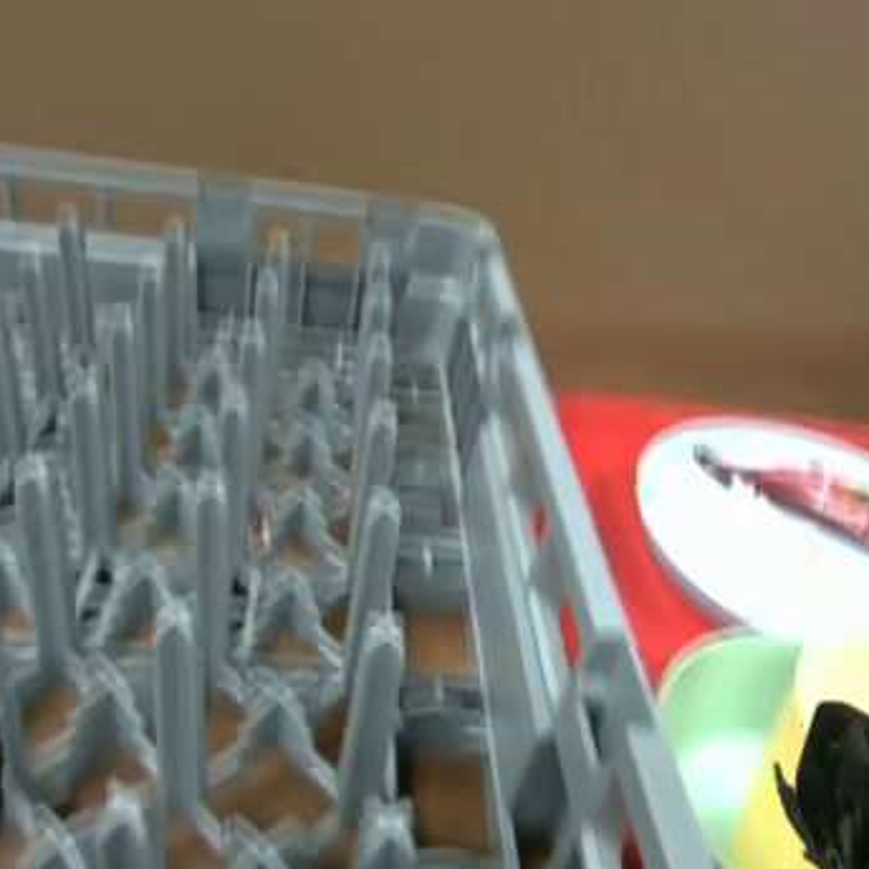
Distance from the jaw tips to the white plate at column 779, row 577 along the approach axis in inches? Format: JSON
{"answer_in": 9.9}

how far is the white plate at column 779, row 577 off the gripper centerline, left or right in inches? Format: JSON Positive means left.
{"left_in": -7.0}

